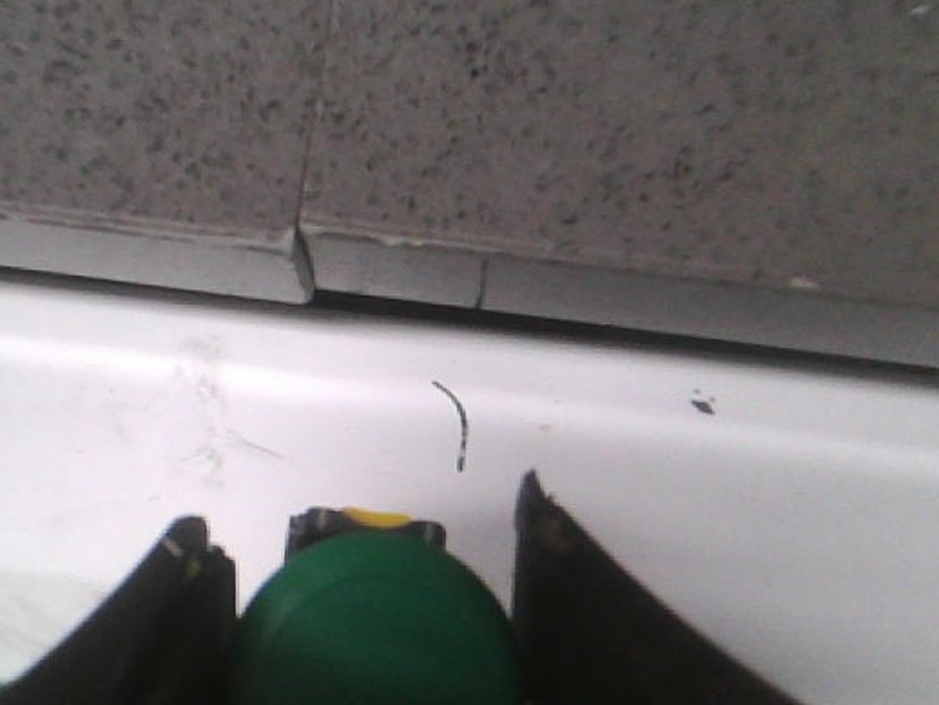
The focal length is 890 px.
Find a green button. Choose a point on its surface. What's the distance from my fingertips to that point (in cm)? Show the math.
Where the fingertips would meet: at (376, 580), depth ≈ 11.7 cm
Green button: at (377, 673), depth ≈ 8.9 cm
Ahead = object depth - fingertip depth = 8.9 - 11.7 = -2.8 cm
Right of the fingertips ≈ -0.1 cm
Down from the fingertips ≈ 0.2 cm
Distance = √(ahead² + right² + down²) = √((-2.8)² + (-0.1)² + 0.2²) = 2.8 cm
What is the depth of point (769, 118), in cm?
17.8
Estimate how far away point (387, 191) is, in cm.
17.8
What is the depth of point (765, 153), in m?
0.18
